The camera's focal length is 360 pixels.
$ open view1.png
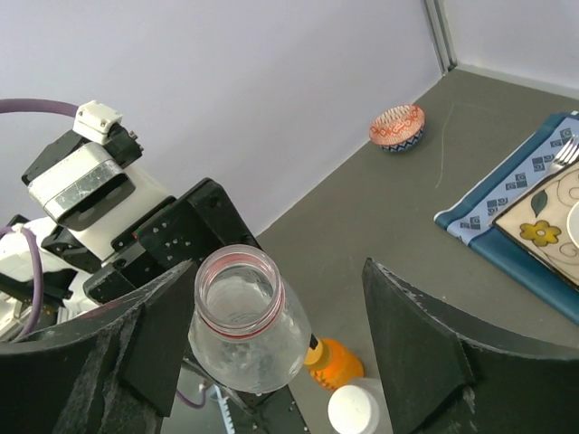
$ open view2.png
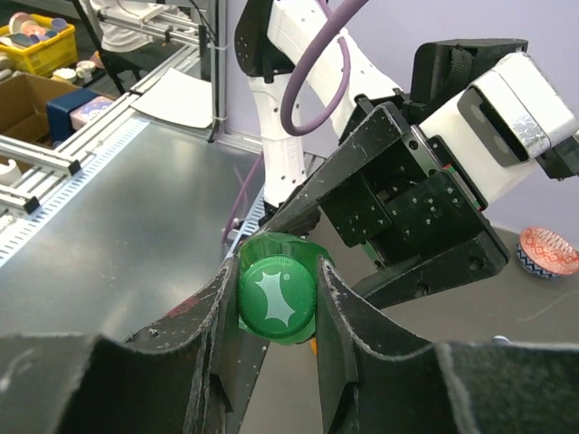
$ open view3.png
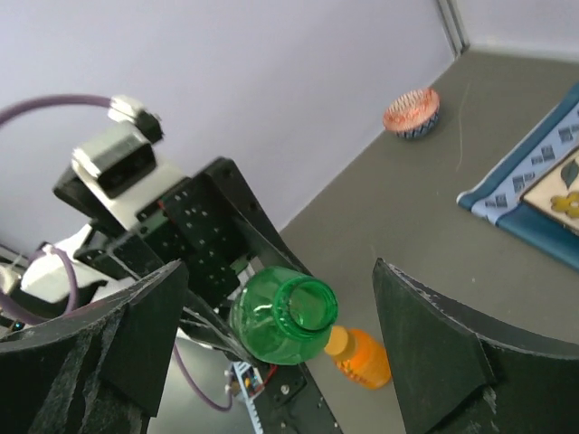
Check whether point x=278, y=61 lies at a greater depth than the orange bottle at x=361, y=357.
Yes
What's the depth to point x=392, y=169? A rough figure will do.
29 inches
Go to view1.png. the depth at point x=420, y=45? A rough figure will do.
33 inches
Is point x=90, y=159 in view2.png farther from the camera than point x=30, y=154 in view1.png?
Yes
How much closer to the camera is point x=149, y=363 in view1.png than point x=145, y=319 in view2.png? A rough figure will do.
18 inches
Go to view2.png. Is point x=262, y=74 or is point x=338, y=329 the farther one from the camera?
Point x=262, y=74
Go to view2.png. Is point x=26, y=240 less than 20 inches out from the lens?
No
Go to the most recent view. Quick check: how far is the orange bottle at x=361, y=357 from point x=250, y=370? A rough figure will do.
11 inches
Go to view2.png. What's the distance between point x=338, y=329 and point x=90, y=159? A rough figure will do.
33 inches
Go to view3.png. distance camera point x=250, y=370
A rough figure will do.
26 inches
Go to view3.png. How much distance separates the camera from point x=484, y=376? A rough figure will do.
3 inches
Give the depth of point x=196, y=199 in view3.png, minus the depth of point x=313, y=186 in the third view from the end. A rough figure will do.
-25 inches
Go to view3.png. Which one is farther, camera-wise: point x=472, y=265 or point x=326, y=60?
Point x=326, y=60
